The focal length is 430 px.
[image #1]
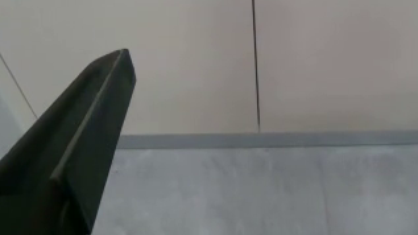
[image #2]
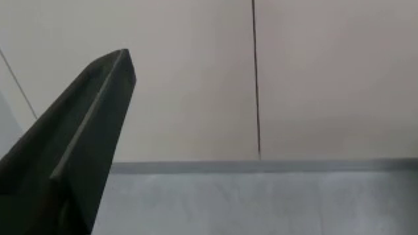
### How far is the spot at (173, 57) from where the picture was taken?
0.677 meters

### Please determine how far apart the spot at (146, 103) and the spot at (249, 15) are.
0.256 meters

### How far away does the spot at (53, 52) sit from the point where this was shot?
0.687 meters

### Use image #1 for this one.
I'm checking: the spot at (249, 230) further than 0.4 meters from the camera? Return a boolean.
True

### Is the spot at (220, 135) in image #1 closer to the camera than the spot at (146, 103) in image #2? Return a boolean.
False

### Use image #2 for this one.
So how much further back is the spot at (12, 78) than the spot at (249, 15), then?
0.129 meters

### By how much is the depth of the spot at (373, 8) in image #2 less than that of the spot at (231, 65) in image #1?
0.103 meters

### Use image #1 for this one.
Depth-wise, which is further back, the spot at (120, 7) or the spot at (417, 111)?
The spot at (417, 111)

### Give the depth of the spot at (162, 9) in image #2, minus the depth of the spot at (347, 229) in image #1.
-0.144 meters

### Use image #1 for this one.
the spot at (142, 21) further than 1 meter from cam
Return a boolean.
False

